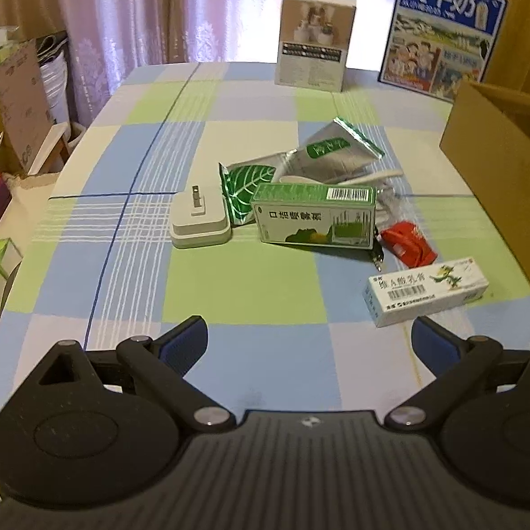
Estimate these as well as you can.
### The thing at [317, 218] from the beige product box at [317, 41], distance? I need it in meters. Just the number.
0.394

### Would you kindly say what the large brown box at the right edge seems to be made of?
Cardboard

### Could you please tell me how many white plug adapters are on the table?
One

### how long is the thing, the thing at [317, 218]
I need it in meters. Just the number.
0.112

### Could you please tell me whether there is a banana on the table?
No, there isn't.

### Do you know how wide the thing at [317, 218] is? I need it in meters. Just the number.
0.063

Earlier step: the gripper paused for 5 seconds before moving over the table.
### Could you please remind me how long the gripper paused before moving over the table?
5 seconds

